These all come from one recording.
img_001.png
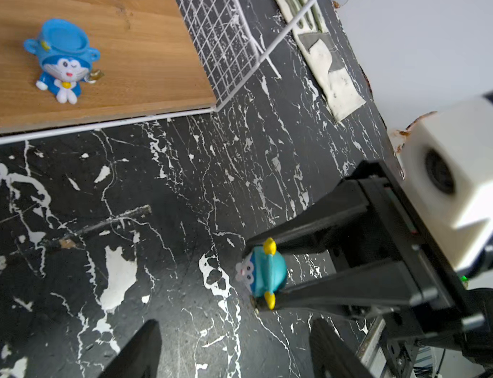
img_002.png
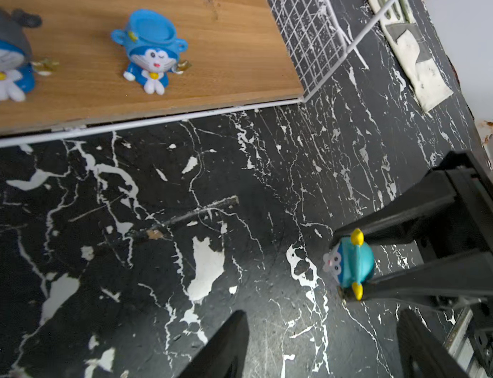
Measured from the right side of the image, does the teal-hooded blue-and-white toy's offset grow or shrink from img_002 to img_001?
grow
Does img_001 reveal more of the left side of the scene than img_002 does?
no
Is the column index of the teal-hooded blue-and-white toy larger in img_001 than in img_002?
no
